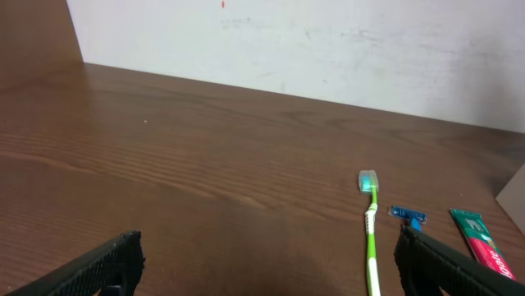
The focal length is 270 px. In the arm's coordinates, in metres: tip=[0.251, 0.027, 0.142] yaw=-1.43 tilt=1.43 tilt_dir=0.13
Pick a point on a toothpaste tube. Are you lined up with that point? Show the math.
Toothpaste tube: pixel (467, 219)
Where the gripper would land, going straight down: below the image
Offset right in the image ≈ 0.266 m
Offset up in the image ≈ 0.159 m
Image right, in the arm's axes = (cos(yaw), sin(yaw)) = (cos(-1.43), sin(-1.43)) = (0.140, -0.990)
Image up, in the arm's axes = (-sin(yaw), cos(yaw)) = (0.990, 0.140)
Move = offset right * image right + offset up * image up = 0.266 * (0.140, -0.990) + 0.159 * (0.990, 0.140) = (0.195, -0.241) m
New position = tip + move = (0.251, 0.027) + (0.195, -0.241) = (0.446, -0.214) m
Length of the move = sqrt(0.195^2 + (-0.241)^2) = 0.310 m
Lined up (within 0.02 m)? 0.310 >= 0.02, so no
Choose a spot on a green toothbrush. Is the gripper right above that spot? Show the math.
Green toothbrush: pixel (369, 184)
Where the gripper would land, going straight down: below the image
Offset right in the image ≈ 0.159 m
Offset up in the image ≈ 0.209 m
Image right, in the arm's axes = (cos(yaw), sin(yaw)) = (cos(-1.43), sin(-1.43)) = (0.140, -0.990)
Image up, in the arm's axes = (-sin(yaw), cos(yaw)) = (0.990, 0.140)
Move = offset right * image right + offset up * image up = 0.159 * (0.140, -0.990) + 0.209 * (0.990, 0.140) = (0.229, -0.128) m
New position = tip + move = (0.251, 0.027) + (0.229, -0.128) = (0.480, -0.101) m
Length of the move = sqrt(0.229^2 + (-0.128)^2) = 0.262 m
Lined up (within 0.02 m)? 0.262 >= 0.02, so no
